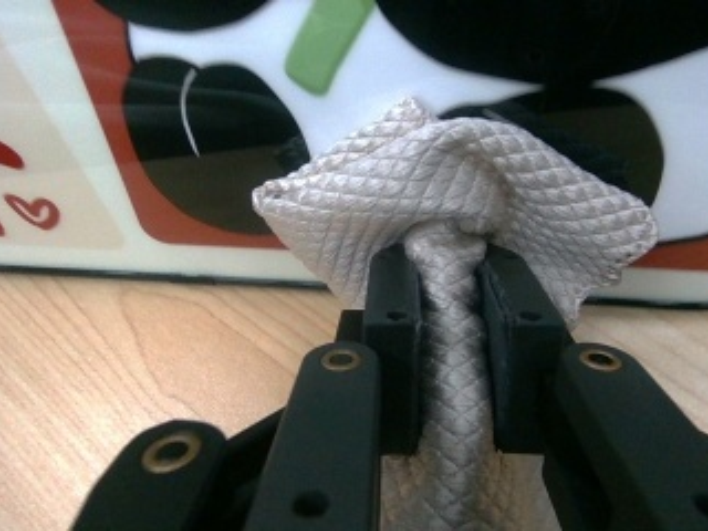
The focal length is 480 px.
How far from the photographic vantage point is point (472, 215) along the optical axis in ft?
0.29

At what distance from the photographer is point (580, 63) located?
76 millimetres

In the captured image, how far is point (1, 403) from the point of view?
0.13m

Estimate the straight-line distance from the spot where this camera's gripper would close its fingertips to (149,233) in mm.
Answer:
71

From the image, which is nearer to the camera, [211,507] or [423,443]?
[211,507]

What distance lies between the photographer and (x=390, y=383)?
0.07 meters

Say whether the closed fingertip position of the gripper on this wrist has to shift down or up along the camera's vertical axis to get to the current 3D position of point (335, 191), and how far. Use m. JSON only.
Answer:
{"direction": "up", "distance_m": 0.019}

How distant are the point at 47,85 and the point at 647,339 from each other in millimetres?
140

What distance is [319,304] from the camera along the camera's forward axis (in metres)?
0.12

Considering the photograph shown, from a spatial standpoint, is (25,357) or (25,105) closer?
(25,105)

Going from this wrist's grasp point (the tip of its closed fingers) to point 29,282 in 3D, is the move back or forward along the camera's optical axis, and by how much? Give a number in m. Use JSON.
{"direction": "forward", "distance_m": 0.031}

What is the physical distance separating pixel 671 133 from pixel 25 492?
15.7 cm

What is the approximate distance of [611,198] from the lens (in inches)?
3.06

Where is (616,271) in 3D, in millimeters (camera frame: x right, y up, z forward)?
(48, -1, 85)

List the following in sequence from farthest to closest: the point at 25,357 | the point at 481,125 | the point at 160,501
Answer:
the point at 25,357, the point at 481,125, the point at 160,501

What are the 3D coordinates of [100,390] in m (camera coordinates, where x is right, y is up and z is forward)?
(-0.062, -0.031, 0.124)

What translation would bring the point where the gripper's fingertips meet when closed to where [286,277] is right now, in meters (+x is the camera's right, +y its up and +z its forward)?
(-0.036, 0.003, 0.017)

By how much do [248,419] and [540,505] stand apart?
0.227 feet

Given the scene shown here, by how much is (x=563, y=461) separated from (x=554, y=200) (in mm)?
43

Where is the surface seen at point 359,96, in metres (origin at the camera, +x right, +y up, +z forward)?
(0.001, 0.030, 0.086)

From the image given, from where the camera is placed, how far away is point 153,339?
0.420ft

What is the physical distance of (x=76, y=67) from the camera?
9.0 cm

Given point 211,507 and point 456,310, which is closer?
point 211,507

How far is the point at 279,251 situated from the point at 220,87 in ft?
0.11

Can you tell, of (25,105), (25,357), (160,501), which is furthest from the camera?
(25,357)

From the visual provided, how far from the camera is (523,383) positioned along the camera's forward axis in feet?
0.24
